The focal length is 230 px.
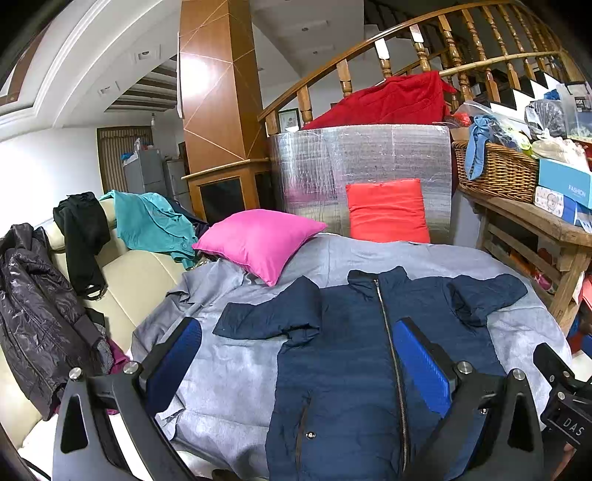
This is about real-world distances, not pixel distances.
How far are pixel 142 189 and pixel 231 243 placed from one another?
391.2cm

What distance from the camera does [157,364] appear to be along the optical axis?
2.69 inches

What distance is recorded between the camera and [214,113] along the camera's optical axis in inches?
38.38

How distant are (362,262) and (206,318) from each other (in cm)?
57.7

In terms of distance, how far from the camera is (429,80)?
79.3cm

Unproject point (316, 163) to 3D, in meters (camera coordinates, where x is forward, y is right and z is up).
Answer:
(1.164, 0.112, 0.492)

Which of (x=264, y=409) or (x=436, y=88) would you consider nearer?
(x=264, y=409)

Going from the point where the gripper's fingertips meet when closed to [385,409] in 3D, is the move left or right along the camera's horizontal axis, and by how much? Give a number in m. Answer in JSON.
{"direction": "right", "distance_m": 0.148}

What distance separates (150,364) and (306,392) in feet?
1.20

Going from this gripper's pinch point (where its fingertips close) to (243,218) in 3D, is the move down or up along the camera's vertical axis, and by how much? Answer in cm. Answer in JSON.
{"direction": "up", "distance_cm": 17.5}

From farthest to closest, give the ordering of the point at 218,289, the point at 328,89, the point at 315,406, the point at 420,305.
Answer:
1. the point at 328,89
2. the point at 218,289
3. the point at 420,305
4. the point at 315,406

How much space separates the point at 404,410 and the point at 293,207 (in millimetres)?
1169

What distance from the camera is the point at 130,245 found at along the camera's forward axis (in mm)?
701

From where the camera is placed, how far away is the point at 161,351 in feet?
0.25

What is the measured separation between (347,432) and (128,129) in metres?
5.38

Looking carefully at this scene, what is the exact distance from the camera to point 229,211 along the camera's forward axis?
119.7cm

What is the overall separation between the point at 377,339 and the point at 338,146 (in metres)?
0.99

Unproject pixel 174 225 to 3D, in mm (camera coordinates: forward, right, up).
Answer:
(888, -528, 124)

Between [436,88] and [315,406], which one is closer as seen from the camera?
[315,406]

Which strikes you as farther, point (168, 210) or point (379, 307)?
point (168, 210)

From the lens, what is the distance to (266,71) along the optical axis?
3.15m

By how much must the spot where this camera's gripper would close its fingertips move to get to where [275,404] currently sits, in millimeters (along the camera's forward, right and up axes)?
(212, -37, -233)

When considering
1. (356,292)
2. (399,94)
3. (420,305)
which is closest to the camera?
(420,305)

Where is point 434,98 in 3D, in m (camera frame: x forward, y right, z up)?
(0.820, 0.737, 0.827)

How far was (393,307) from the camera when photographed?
0.53 m

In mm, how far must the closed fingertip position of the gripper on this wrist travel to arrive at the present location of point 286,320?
360

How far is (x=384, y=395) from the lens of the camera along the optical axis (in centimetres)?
31.6
